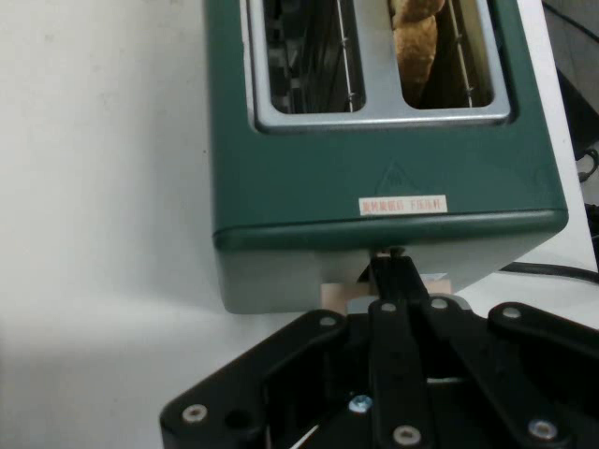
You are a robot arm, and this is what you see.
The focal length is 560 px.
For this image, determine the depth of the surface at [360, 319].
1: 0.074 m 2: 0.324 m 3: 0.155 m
3: 0.155 m
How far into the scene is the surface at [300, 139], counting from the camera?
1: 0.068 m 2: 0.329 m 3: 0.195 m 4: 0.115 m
3: 0.195 m
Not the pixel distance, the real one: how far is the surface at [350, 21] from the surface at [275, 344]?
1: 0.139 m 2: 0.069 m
1: 0.139 m
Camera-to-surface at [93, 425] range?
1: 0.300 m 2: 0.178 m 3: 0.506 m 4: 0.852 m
1: 0.300 m
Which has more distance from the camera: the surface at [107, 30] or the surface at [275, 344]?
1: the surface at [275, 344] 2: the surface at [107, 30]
2: the surface at [107, 30]
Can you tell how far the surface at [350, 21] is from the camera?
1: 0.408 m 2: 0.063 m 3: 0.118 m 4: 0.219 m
4: 0.219 m
